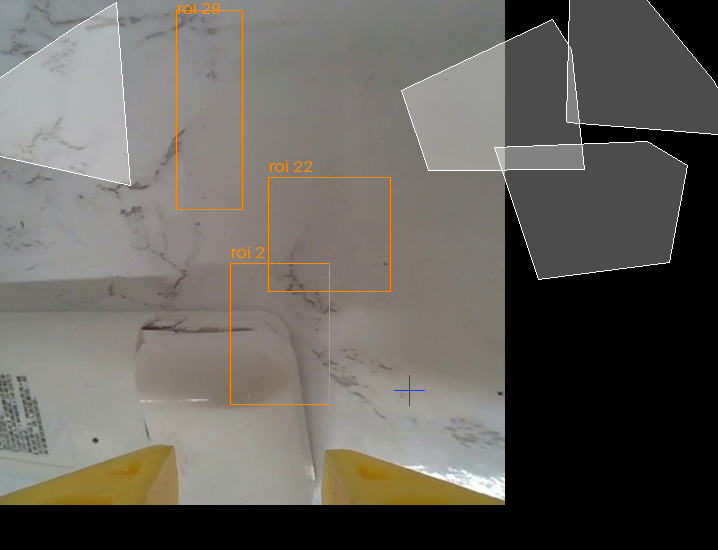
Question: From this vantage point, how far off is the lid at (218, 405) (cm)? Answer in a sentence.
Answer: It's 11.6 cm away.

